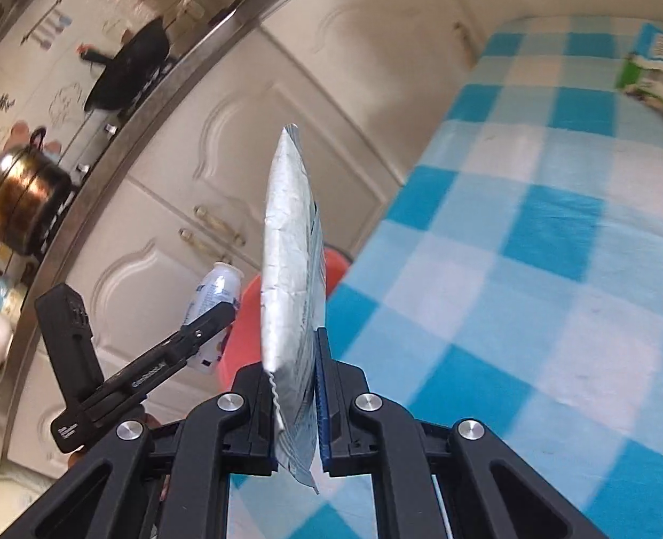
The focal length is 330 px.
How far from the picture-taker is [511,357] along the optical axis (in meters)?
0.140

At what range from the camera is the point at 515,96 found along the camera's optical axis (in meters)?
0.218

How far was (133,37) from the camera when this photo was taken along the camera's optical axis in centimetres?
49.9

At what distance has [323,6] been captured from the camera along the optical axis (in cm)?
42.1

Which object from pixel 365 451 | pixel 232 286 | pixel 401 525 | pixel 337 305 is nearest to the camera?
pixel 401 525

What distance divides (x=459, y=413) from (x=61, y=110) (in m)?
1.209

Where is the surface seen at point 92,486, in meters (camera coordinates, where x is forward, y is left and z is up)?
(0.044, 0.048, -0.047)

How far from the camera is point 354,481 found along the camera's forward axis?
153mm

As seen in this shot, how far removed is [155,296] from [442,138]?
587 mm

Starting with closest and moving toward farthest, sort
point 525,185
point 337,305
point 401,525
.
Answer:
point 401,525 → point 525,185 → point 337,305

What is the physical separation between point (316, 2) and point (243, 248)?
1.670 feet

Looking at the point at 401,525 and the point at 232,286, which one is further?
the point at 232,286

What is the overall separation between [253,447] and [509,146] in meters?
0.239

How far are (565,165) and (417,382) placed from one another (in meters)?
0.163

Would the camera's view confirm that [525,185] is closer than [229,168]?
Yes

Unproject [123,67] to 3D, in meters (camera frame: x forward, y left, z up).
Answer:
(0.520, 0.454, 0.448)

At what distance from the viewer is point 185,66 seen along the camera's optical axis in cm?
47.2

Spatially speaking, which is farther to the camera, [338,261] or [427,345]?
[338,261]

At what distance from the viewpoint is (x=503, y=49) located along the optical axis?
0.838 feet

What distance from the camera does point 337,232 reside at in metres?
0.820

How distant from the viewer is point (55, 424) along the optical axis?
0.147 m

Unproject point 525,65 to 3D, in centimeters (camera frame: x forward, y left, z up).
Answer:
(22.6, -18.7, 18.6)

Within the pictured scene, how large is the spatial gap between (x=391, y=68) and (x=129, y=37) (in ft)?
2.994
